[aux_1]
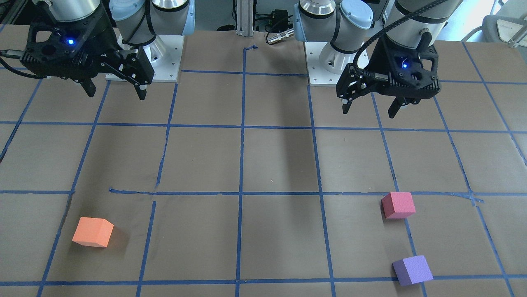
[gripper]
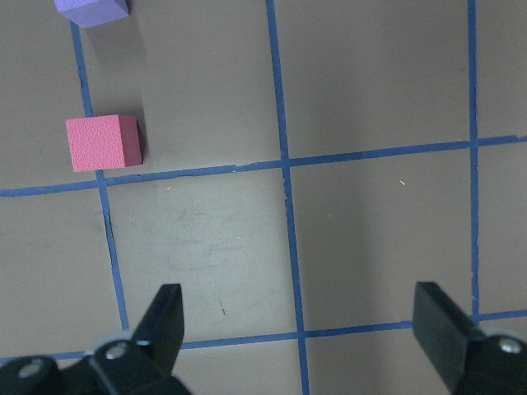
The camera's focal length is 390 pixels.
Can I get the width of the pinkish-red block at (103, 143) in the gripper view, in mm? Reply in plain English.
The pinkish-red block at (103, 143) in the gripper view is roughly 79mm across.
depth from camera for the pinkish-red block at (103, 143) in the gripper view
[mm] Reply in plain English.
From the look of it, the pinkish-red block at (103, 143) in the gripper view is 431mm from the camera.
